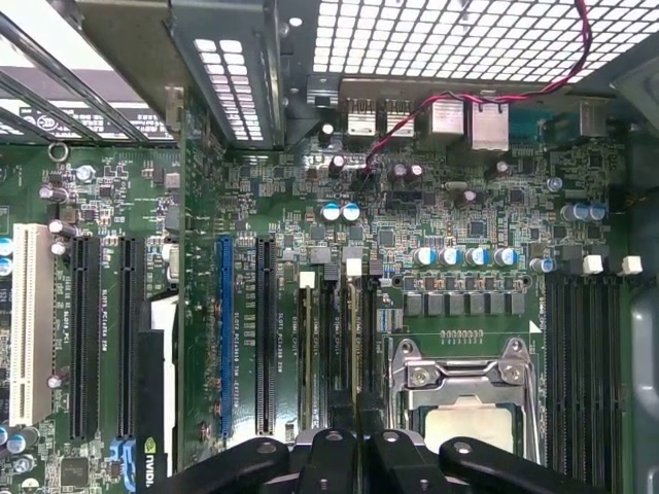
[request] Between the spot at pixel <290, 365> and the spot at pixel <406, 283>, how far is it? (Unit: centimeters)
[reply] About 6.8 cm.
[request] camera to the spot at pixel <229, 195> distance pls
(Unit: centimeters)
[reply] About 19.4 cm.
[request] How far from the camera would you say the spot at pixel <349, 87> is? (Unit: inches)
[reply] About 6.7 in.
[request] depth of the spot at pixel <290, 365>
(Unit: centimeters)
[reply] About 19.4 cm.
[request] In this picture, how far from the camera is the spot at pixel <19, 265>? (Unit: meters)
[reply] About 0.172 m.
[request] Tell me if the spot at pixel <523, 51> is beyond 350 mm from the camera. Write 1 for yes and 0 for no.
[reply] 0
